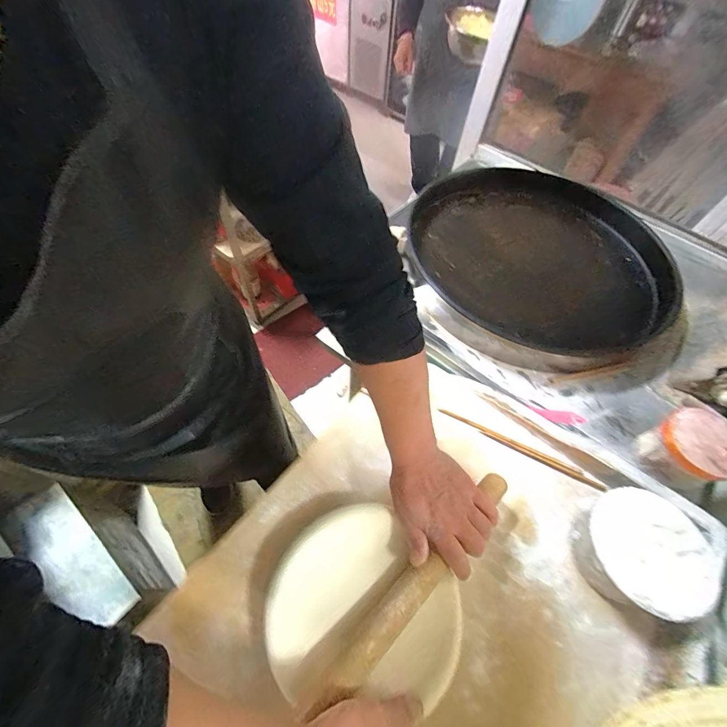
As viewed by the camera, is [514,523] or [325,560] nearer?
[325,560]

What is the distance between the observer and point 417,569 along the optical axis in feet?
1.276

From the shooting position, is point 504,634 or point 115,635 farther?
point 504,634

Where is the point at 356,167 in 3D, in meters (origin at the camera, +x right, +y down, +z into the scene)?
(-0.006, -0.155, 0.268)

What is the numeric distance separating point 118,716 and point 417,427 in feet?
1.035

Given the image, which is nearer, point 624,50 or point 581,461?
point 581,461

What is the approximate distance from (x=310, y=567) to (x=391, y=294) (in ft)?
1.128

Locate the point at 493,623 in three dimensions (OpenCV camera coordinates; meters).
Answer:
(0.161, 0.321, 0.420)

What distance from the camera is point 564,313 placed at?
2.326 feet

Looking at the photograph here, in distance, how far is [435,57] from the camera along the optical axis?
1.398 metres

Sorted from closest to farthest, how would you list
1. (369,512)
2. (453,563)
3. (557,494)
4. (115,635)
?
(115,635) < (453,563) < (369,512) < (557,494)

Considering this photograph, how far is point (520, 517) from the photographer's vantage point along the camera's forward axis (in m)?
0.482

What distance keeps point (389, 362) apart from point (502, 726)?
1.342 ft

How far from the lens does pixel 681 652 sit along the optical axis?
1.230ft

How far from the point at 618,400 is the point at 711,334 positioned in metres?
0.227

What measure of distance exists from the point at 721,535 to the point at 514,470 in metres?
0.250

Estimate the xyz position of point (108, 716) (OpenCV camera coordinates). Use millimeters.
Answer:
(-157, 217, 209)

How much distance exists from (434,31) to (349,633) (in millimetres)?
1924

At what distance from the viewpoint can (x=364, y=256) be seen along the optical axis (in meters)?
0.304

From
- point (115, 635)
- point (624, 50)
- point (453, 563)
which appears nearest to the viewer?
point (115, 635)

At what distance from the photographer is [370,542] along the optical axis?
1.421 feet

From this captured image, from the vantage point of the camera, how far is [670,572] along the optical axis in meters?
0.386

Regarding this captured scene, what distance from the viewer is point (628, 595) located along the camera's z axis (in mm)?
377
